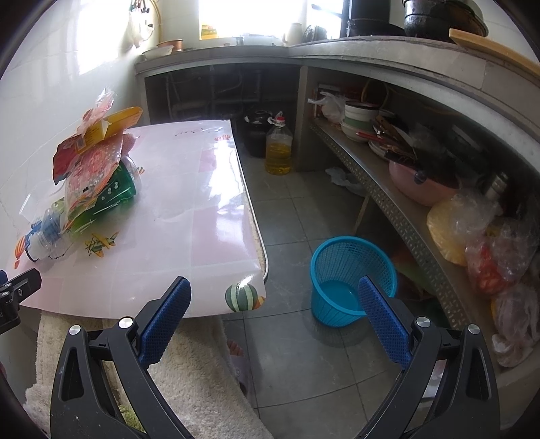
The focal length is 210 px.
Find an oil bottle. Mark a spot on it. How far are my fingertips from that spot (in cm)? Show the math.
Where the fingertips would meet: pixel (277, 280), depth ≈ 12.9 cm
Oil bottle: pixel (278, 137), depth ≈ 112.9 cm
Forward = object depth − fingertip depth = 112.9 − 12.9 = 100.0 cm
Right of the fingertips ≈ 1.7 cm
Down from the fingertips ≈ -52.6 cm
Total distance = √(forward² + right² + down²) = √(100.0² + 1.7² + (-52.6)²) = 113.0 cm
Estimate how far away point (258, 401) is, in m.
0.426
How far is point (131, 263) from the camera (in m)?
0.199
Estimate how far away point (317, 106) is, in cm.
96.3
